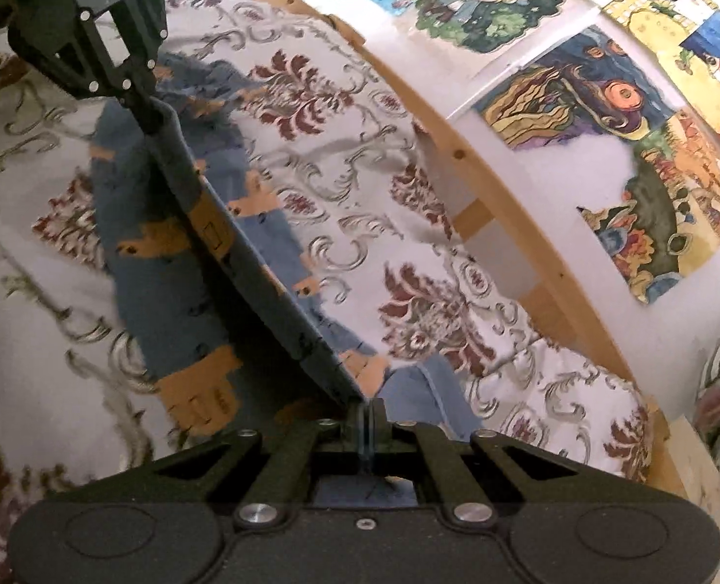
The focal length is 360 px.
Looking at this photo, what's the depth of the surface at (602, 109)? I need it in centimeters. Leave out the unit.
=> 53.7
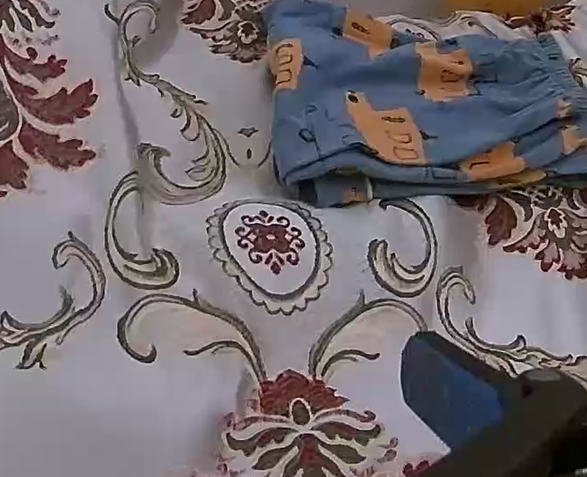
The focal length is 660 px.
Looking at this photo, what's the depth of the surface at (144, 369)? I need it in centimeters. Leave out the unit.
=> 28.2
